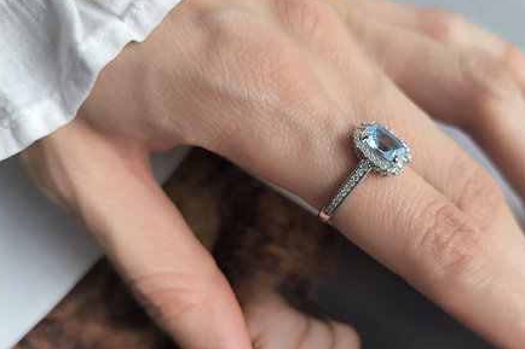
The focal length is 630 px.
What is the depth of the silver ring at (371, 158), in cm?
12.4
